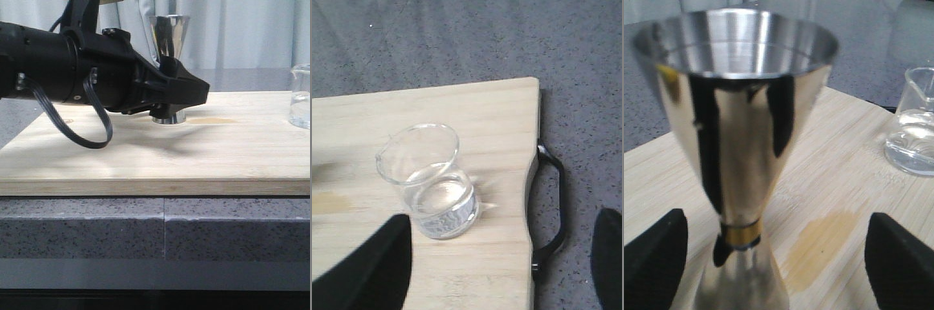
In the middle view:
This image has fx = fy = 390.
- I need the distance between the fingertips and the black handle at <563, 203>.
- About 15.3 cm
